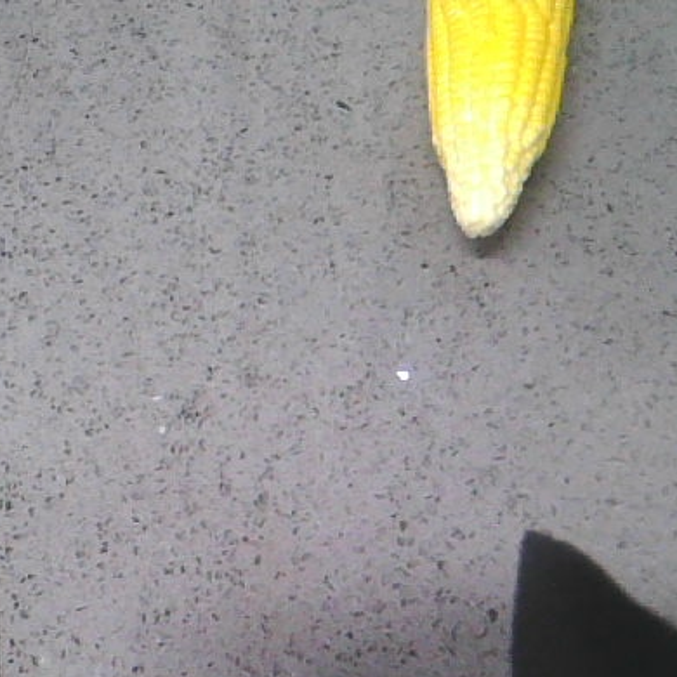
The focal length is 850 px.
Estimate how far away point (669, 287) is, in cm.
28.1
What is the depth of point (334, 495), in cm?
25.3
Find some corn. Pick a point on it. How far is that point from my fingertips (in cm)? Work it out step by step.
Where the fingertips would meet: at (266, 631), depth ~ 11.7 cm
Corn: at (495, 51), depth ~ 27.4 cm
Ahead = object depth - fingertip depth = 27.4 - 11.7 = 15.7 cm
Right of the fingertips ~ 7.7 cm
Down from the fingertips ~ -14.2 cm
Total distance = sqrt(ahead**2 + right**2 + down**2) = sqrt(15.7**2 + 7.7**2 + (-14.2)**2) = 22.5 cm
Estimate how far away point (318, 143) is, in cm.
31.1
